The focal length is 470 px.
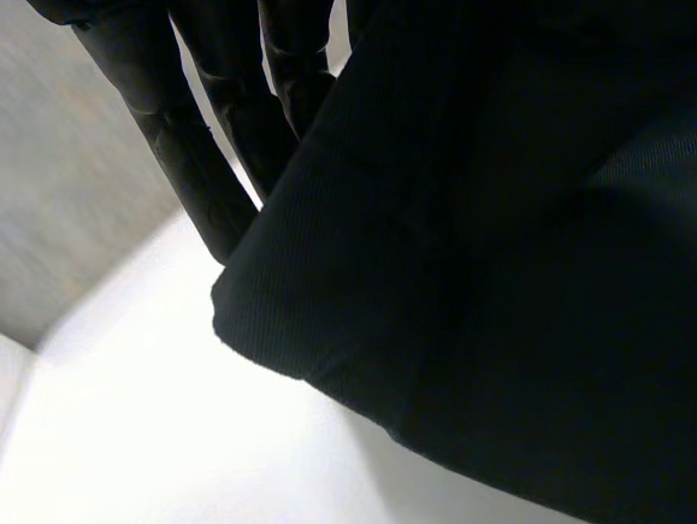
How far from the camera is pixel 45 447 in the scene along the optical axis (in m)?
0.419

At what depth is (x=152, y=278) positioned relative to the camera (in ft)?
1.689

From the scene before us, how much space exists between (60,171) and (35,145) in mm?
34

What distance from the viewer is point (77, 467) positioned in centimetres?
38.3

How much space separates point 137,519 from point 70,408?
164 mm

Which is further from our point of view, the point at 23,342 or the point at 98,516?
the point at 23,342

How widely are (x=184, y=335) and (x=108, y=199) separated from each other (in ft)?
0.739

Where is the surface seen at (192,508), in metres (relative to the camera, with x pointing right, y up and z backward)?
(-0.102, -0.162, -0.312)

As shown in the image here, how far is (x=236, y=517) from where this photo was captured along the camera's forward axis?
29.3 centimetres

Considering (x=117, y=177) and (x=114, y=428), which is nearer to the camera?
(x=114, y=428)

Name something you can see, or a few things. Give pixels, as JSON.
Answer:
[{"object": "shorts", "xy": [519, 231]}]

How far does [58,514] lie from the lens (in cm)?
36.0

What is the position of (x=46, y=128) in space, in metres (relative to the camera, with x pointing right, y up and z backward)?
(-0.315, 0.140, -0.499)

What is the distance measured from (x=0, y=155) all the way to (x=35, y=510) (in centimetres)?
34.5

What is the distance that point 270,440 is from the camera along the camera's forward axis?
31.5cm

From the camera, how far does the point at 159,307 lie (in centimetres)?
47.3

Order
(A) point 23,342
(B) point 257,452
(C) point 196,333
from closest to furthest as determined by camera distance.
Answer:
(B) point 257,452 → (C) point 196,333 → (A) point 23,342

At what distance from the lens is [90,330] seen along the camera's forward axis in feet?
1.693
